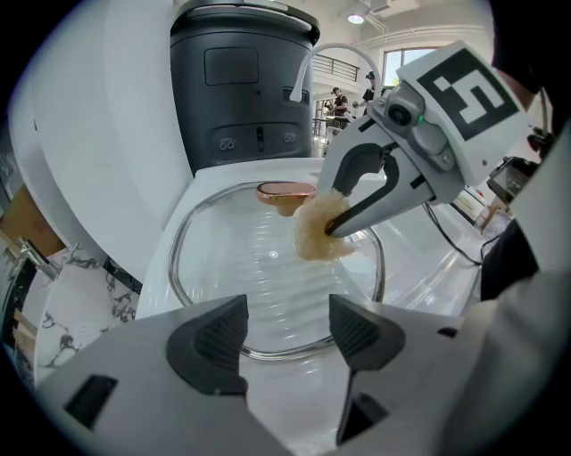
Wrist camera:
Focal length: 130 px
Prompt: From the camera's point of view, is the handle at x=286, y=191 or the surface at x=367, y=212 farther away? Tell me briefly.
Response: I think the handle at x=286, y=191.

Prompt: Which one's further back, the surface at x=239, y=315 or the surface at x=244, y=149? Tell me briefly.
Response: The surface at x=244, y=149.

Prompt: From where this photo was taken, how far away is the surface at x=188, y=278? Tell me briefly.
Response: About 13.4 centimetres.

